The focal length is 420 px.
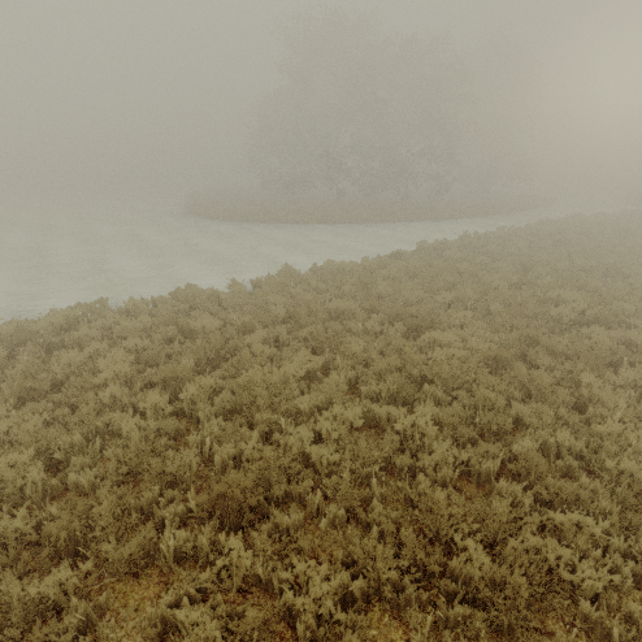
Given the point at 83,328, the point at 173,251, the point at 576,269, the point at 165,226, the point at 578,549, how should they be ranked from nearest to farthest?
1. the point at 578,549
2. the point at 83,328
3. the point at 576,269
4. the point at 173,251
5. the point at 165,226

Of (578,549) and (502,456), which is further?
(502,456)

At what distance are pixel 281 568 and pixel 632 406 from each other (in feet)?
20.0

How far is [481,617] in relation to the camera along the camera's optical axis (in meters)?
3.52

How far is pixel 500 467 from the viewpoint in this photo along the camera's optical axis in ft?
19.4

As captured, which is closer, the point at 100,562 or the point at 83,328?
the point at 100,562

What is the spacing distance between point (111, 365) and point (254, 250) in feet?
50.7

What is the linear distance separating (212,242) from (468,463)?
21613 millimetres

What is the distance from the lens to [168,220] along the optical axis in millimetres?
32567

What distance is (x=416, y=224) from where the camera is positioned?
3175 cm

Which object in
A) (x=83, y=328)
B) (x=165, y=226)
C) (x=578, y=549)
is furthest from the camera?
(x=165, y=226)

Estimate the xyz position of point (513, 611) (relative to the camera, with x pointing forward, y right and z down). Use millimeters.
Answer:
(3637, 1777, 2671)

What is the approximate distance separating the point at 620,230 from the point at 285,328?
2522 centimetres

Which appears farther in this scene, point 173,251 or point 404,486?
point 173,251

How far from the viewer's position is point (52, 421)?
22.3 feet

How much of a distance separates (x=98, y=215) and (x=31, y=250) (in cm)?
1591

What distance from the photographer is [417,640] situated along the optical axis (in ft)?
11.7
